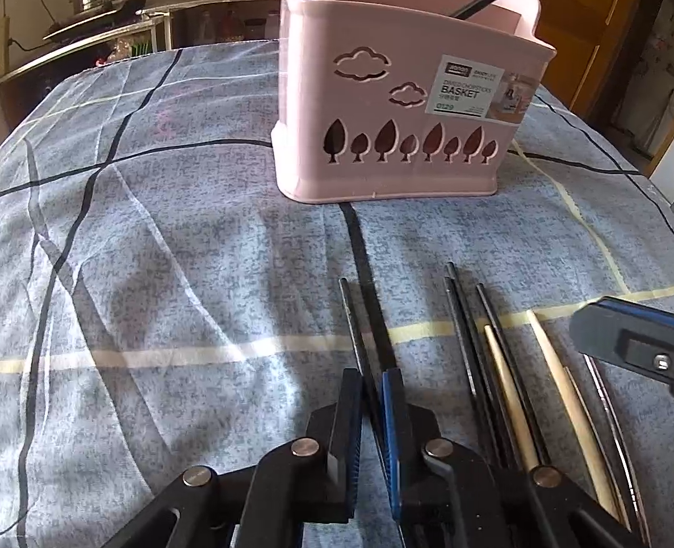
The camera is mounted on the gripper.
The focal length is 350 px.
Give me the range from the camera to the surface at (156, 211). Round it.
Roughly 7 inches

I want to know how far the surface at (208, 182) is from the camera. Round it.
Roughly 8 inches

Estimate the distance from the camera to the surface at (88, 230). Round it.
Roughly 6 inches

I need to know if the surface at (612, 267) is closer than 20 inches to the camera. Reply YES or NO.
YES

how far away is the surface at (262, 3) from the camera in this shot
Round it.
Roughly 41 inches

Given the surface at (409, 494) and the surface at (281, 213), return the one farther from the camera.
The surface at (281, 213)

